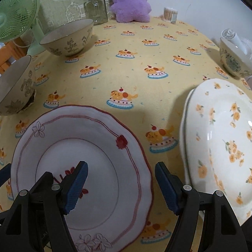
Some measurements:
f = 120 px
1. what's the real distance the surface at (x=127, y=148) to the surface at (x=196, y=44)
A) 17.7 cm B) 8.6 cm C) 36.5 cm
C
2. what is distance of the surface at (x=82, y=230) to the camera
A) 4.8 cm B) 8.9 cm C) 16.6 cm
B
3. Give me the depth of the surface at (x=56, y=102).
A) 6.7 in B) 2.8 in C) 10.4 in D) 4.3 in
A
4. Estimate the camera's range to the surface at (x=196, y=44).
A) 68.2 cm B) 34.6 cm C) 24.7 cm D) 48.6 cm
C
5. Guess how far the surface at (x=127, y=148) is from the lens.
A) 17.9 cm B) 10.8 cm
B
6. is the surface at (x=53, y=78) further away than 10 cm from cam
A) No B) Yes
B
